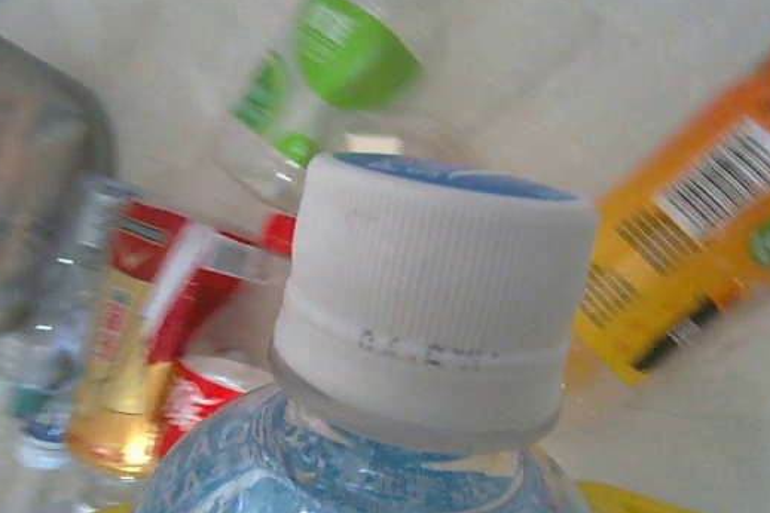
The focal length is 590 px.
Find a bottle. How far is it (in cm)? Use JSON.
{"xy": [361, 40], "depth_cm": 25.2}
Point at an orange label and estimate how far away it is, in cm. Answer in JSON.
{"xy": [721, 214], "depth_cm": 16.8}
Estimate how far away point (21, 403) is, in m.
0.372
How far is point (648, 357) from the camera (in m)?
0.181
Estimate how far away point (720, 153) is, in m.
0.170
